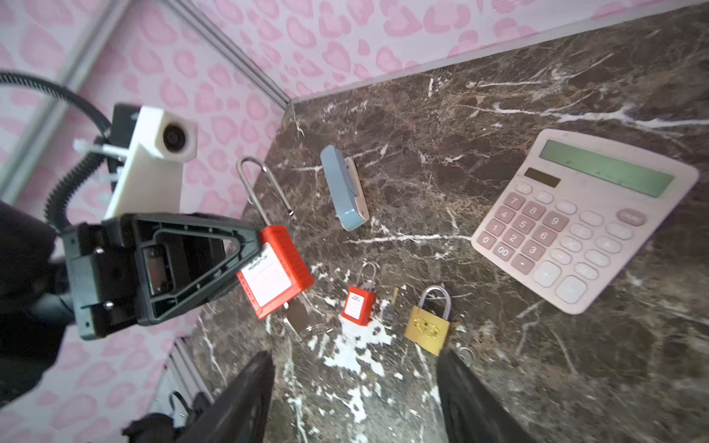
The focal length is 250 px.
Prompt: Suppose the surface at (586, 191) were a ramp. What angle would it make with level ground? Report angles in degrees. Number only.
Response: 14

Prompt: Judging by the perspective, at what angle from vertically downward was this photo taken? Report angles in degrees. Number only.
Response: 42

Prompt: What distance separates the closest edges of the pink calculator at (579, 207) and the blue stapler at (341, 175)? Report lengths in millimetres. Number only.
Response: 160

